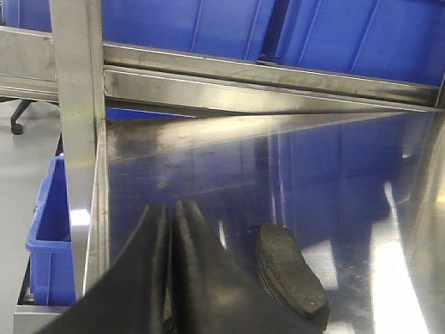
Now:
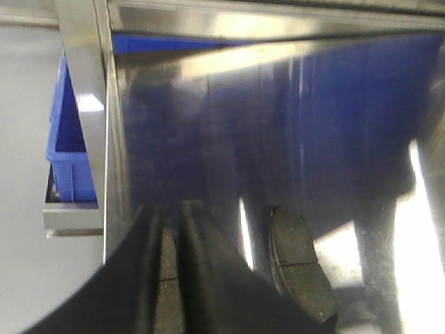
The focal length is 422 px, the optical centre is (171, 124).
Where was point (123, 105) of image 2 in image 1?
[111, 153]
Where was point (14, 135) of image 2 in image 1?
out of view
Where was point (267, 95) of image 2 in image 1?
[247, 148]
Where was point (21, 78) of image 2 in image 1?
[5, 198]
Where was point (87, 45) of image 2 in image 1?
[81, 110]
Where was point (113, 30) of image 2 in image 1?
[107, 97]
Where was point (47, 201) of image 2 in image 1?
[20, 304]
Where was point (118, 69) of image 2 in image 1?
[109, 129]
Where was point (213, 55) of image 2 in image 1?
[197, 122]
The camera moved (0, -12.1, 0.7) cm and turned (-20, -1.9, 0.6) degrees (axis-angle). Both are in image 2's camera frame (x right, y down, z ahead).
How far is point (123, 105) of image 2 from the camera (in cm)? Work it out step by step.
Same point in image 1: (111, 153)
Lens distortion: small
Corrected for the turn = (111, 153) rotated by (20, 1.9, -0.6) degrees = (123, 3)
Parallax in y = 3 - 105 = -102 px
Pixels from centre = 3 - 124 = -121 px
Depth = (focal length * move down - pixels from centre * move ahead) / parallax = (422 * (-12.1) - (-121) * 0.7) / (-102) = (-5106.2 - (-84.7)) / (-102) = -5021.5 / (-102) = 49.2 cm
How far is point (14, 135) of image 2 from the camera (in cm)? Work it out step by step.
Same point in image 1: out of view, so can't triangulate
Depth by eye ~ 155.1 cm
